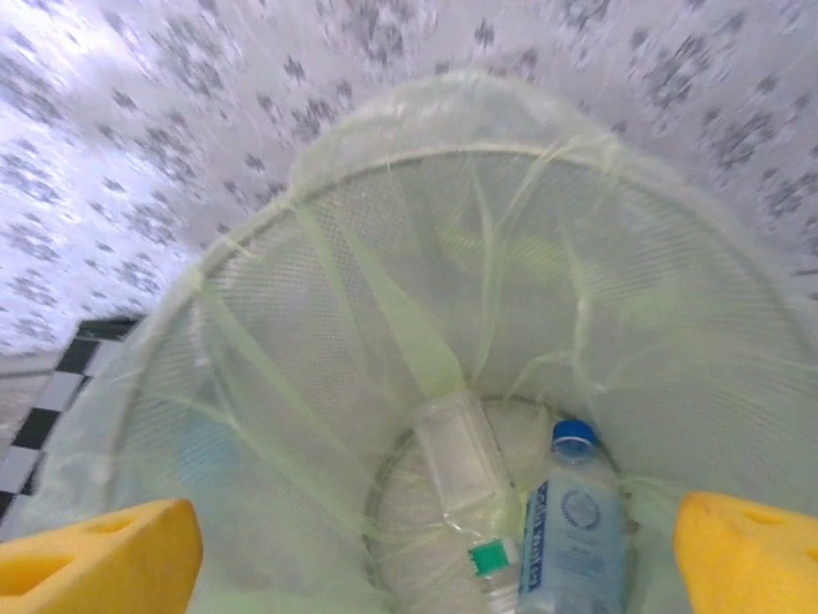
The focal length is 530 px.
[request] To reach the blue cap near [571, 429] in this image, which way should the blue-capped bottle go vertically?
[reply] Up
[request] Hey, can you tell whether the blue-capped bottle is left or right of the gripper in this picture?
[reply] Right
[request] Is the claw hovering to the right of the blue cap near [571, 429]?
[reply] No
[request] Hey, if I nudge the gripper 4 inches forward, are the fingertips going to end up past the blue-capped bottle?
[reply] No
